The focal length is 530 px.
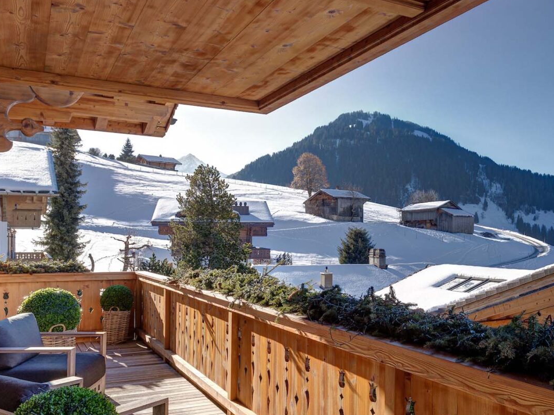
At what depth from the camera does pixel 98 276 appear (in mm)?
8226

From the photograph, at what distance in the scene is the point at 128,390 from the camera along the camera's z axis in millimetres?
5149

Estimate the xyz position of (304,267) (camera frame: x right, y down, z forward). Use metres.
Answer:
(1.53, 3.31, 28.36)

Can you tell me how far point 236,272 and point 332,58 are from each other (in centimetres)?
222

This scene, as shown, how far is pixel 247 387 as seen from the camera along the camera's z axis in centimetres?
411

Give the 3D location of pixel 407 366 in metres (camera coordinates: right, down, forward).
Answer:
(0.54, 0.66, 2.10)

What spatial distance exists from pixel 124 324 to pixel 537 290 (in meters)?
5.56

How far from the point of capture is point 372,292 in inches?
110

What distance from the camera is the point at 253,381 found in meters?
3.99

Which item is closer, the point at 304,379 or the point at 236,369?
the point at 304,379

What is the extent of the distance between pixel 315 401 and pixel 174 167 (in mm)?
68133

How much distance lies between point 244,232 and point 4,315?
22.6m

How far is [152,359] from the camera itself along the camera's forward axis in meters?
6.58

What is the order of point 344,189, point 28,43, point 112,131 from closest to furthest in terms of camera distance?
1. point 28,43
2. point 112,131
3. point 344,189

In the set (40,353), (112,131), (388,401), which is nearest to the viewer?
(388,401)

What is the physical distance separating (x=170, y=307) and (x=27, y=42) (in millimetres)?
4411

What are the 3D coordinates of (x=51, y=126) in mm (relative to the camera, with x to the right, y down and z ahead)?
(-2176, -773, 5496)

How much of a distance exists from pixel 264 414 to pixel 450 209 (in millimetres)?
41578

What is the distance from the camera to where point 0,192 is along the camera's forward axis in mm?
11811

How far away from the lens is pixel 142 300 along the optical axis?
7913 millimetres

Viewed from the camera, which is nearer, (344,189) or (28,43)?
(28,43)

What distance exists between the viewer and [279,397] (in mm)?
3560

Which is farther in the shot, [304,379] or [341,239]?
[341,239]
